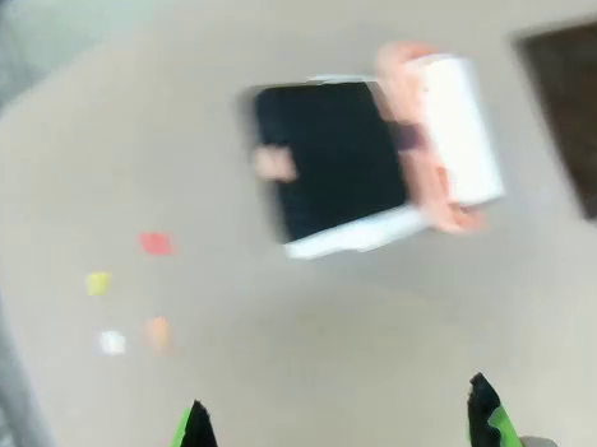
1. What's the distance from my viewpoint to the spot at pixel [552, 234]?
Close to 333 mm.
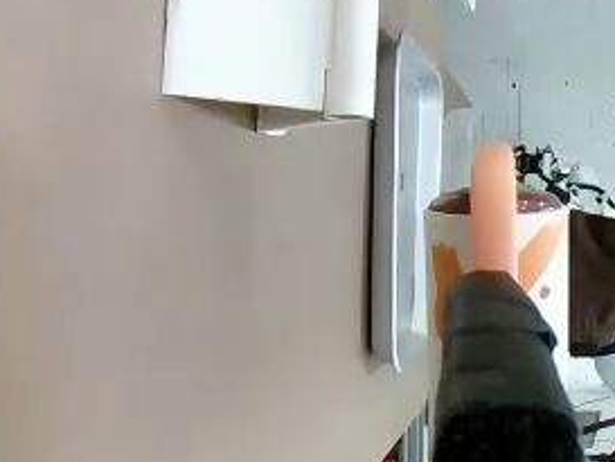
2. What's the distance from my viewpoint to the spot at pixel [55, 363]?
Close to 313 mm.
